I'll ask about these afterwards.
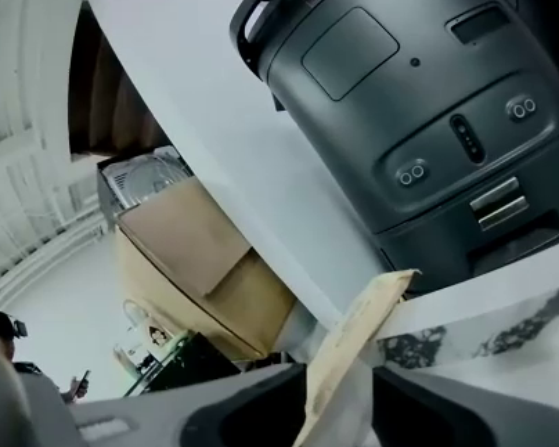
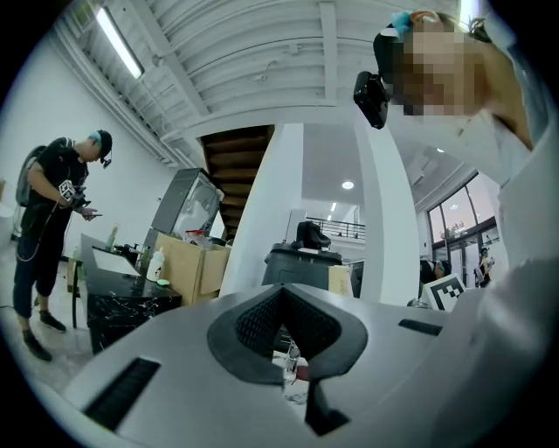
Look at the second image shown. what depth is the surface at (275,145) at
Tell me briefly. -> Roughly 122.3 centimetres.
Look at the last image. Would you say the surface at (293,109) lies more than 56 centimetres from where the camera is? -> Yes
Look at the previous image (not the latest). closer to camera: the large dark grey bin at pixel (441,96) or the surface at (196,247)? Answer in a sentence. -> The large dark grey bin at pixel (441,96) is nearer the lens.
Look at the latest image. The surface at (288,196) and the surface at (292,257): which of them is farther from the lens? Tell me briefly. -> That's the surface at (288,196).
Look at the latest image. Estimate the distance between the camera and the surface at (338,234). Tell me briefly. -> Around 664.2 centimetres.
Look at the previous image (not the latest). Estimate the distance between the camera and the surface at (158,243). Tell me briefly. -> Around 45.2 centimetres.
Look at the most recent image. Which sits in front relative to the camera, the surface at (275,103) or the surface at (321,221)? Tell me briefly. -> The surface at (275,103) is in front.
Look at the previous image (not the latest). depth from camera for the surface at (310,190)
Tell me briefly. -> Estimated at 67.1 centimetres.
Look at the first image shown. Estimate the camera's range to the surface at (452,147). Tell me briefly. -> Its depth is about 28.0 centimetres.
